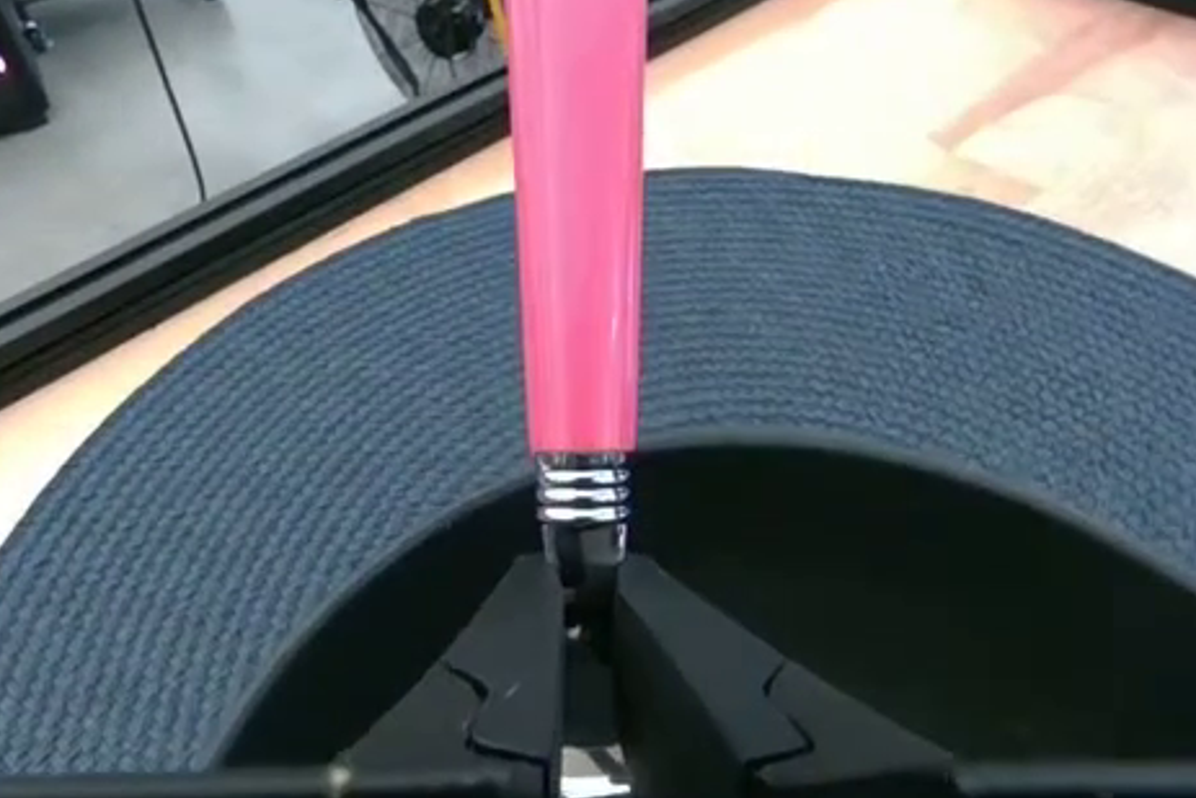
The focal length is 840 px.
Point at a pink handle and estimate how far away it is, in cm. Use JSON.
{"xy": [572, 213], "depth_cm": 9.4}
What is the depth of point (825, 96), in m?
0.316
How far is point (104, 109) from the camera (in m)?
2.017
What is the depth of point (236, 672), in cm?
18.0
